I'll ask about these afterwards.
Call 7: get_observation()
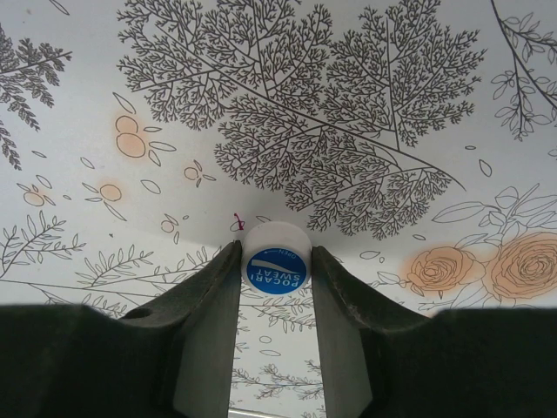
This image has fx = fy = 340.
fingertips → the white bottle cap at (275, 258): 1.2 cm
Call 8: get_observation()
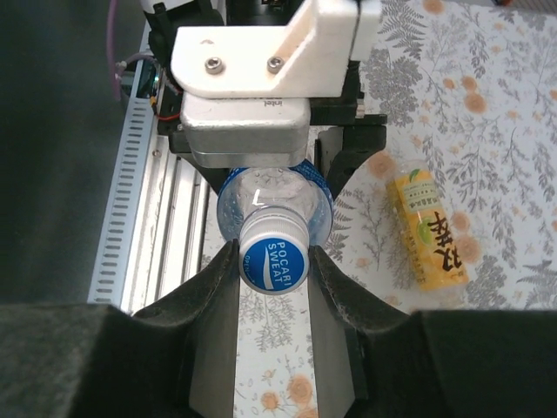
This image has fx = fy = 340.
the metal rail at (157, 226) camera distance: 45.9 cm
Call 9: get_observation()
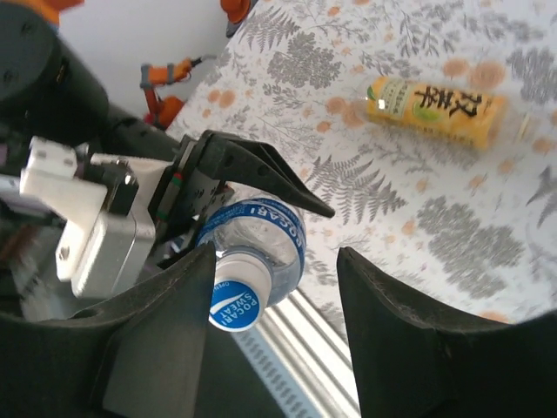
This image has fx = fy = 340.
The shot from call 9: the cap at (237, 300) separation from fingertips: 2.9 cm
